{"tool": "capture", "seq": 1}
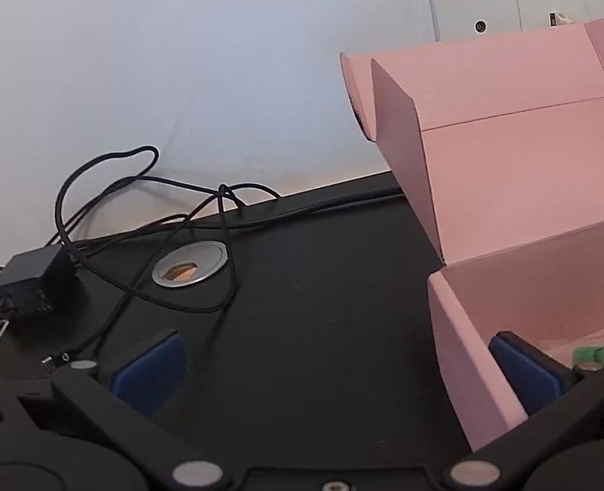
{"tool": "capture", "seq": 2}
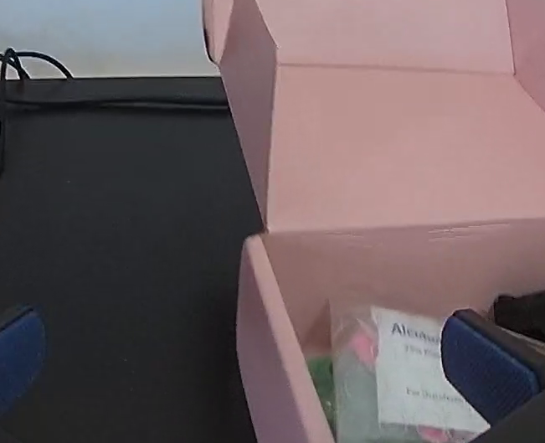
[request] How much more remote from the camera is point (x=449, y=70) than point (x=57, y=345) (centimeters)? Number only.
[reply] 9.1
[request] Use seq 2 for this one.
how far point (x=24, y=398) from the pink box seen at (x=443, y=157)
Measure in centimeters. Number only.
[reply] 18.6
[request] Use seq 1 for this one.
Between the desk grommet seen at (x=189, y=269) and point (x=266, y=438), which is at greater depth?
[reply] desk grommet seen at (x=189, y=269)
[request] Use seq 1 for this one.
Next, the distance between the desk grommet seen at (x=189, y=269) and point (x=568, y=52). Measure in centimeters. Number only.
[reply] 29.3
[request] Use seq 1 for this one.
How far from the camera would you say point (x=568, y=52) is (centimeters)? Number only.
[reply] 24.5
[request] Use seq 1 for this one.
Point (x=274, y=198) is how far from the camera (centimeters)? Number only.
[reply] 40.8
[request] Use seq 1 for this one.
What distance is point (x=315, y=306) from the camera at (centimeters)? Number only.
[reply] 26.4
